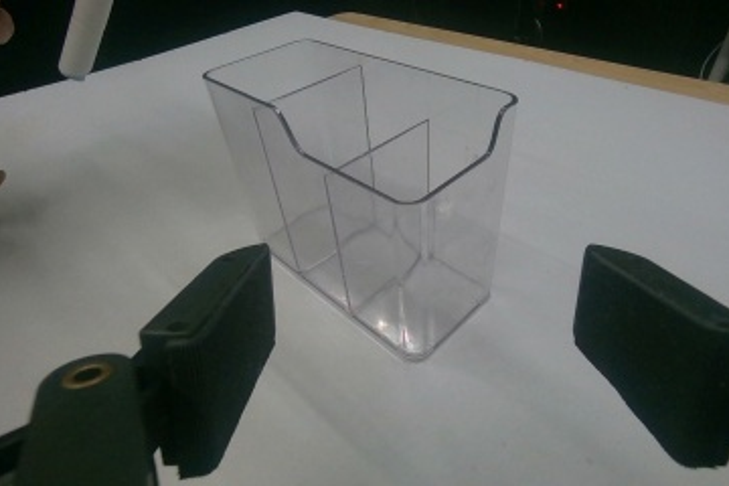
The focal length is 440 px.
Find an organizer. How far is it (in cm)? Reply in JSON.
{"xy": [351, 229], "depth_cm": 16.7}
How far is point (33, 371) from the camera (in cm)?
20.3
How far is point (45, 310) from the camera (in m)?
0.233
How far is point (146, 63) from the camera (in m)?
0.542
